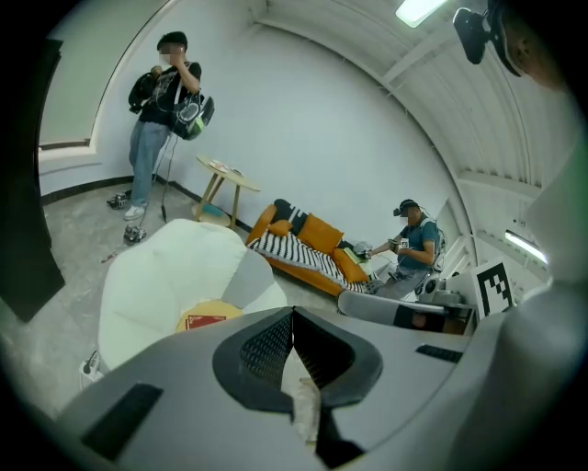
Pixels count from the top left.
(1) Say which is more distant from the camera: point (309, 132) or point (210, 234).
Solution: Point (309, 132)
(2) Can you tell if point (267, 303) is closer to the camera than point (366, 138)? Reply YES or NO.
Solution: YES
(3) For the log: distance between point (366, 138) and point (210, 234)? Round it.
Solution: Around 2.0 m
